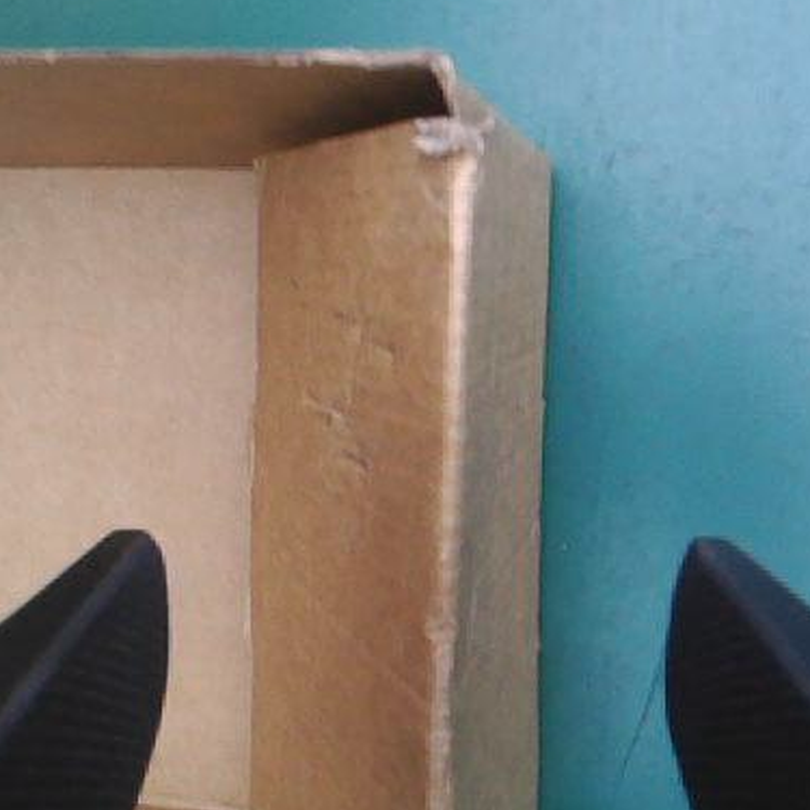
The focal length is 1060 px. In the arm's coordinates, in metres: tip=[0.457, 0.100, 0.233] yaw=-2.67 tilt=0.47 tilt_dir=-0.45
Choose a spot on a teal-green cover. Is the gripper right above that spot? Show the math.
Teal-green cover: pixel (798, 186)
Where the gripper would land: (585, 469)
Error right in the image ≈ 0.048 m
Error up in the image ≈ 0.068 m
Image right, in the arm's axes = (cos(yaw), sin(yaw)) = (cos(-2.67), sin(-2.67)) = (-0.891, -0.454)
Image up, in the arm's axes = (-sin(yaw), cos(yaw)) = (0.454, -0.891)
Move = error right · image right + error up · image up = 0.048 · (-0.891, -0.454) + 0.068 · (0.454, -0.891) = (-0.012, -0.082) m
Target = tip + move = (0.457, 0.100) + (-0.012, -0.082) = (0.445, 0.018) m
Distance to move = √((-0.012)² + (-0.082)²) = 0.083 m
Lined up (within 0.02 m)? 0.083 ≥ 0.02, so no
